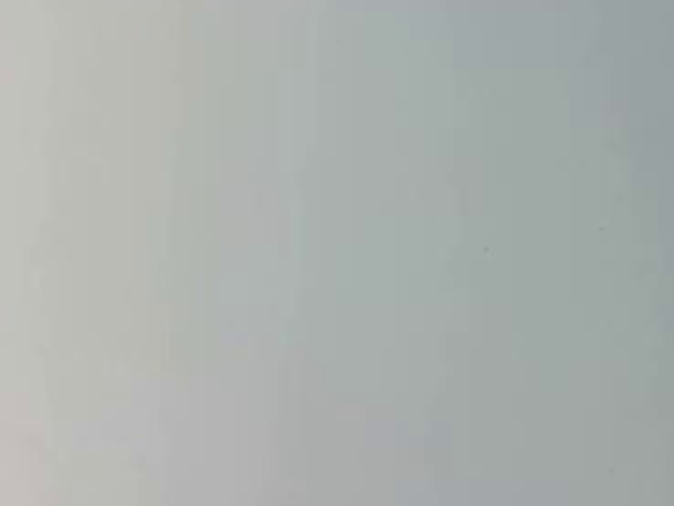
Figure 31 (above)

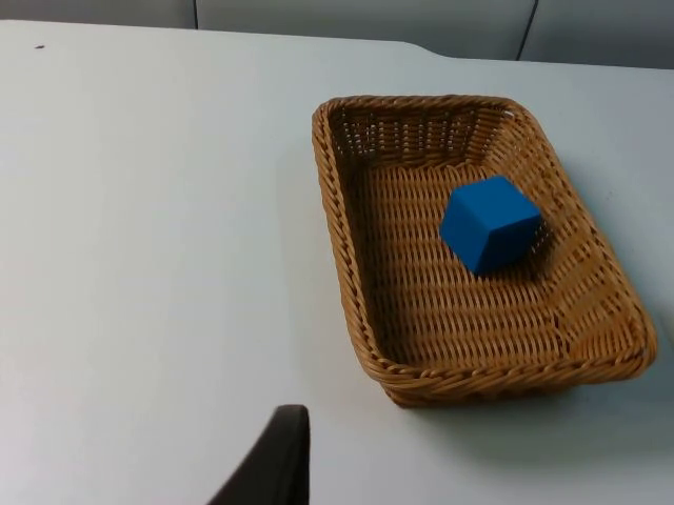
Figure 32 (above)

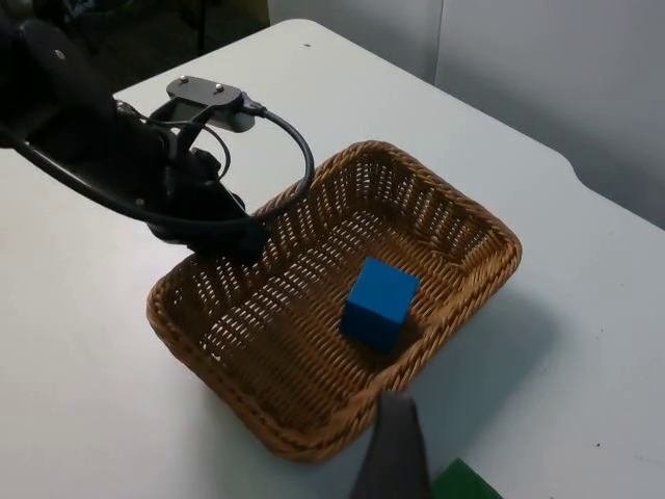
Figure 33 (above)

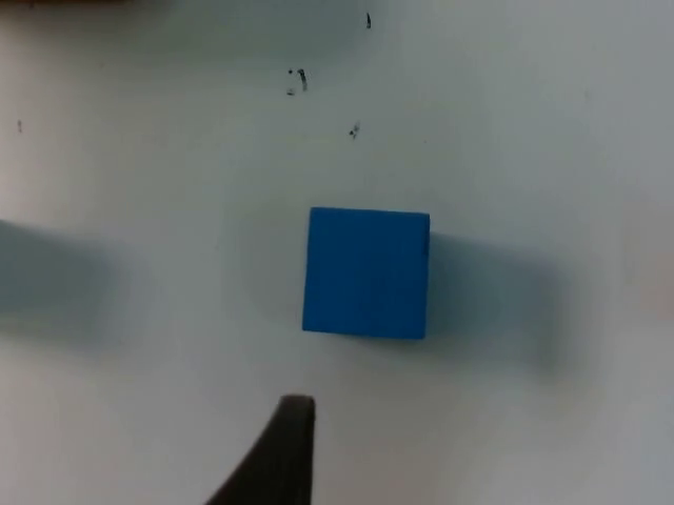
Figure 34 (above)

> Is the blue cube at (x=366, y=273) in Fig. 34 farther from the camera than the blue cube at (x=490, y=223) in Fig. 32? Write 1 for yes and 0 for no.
0
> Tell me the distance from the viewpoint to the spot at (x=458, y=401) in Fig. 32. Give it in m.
Around 0.443 m.
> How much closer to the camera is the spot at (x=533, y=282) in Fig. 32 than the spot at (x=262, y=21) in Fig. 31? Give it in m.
0.135 m.
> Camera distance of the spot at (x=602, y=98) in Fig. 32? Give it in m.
Around 0.733 m.
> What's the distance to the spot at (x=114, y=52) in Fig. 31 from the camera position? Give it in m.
Around 0.640 m.
